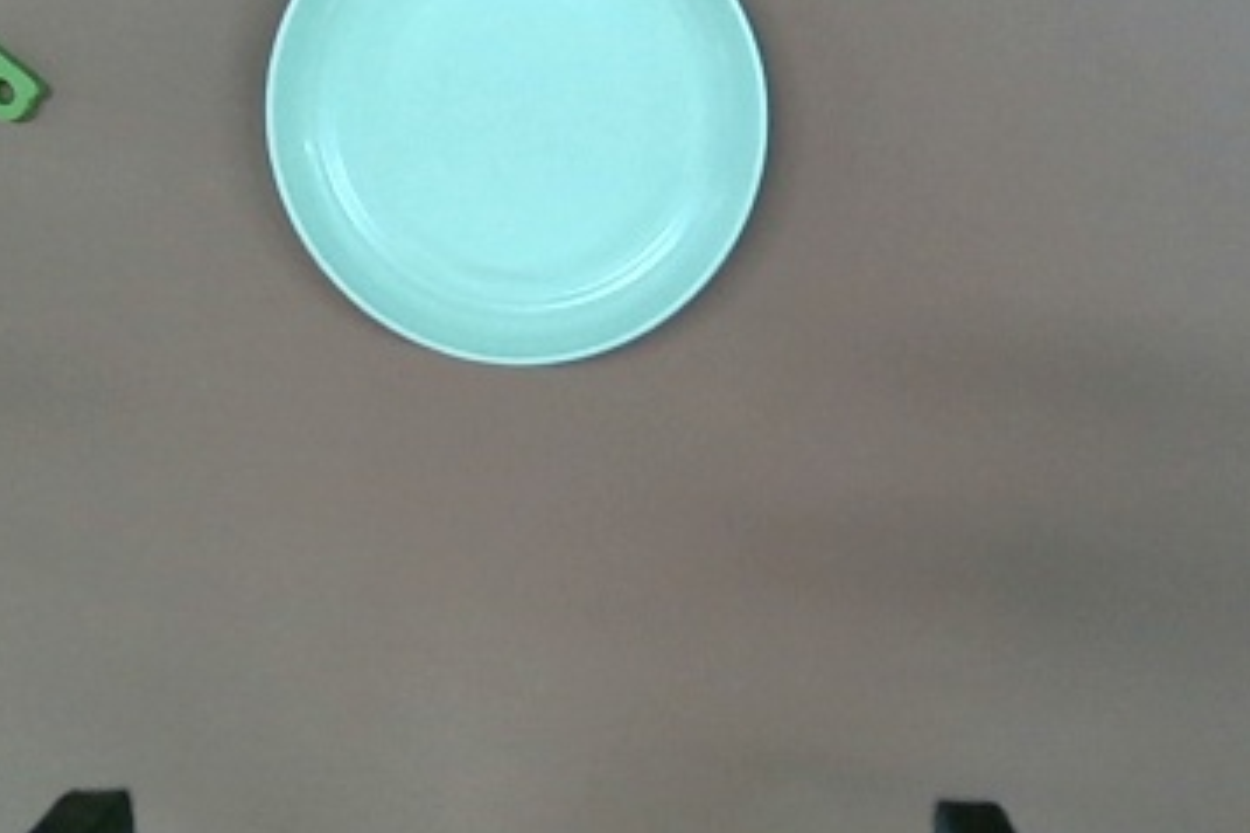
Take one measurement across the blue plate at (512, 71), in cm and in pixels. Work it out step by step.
Actual span ≈ 19.8 cm
Edge pixels: (267, 113), (765, 113)
Span in the image = 765 - 267 = 498 px
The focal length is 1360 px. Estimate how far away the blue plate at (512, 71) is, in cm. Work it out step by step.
Distance from the camera = focal length × actual span / span in the image = 1360 × 19.8 / 498 = 54.1 cm
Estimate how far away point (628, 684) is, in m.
0.643
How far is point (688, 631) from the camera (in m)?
0.635
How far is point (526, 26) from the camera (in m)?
0.548
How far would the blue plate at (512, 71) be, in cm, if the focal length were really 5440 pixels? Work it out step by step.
Distance from the camera = focal length × actual span / span in the image = 5440 × 19.8 / 498 = 216.3 cm
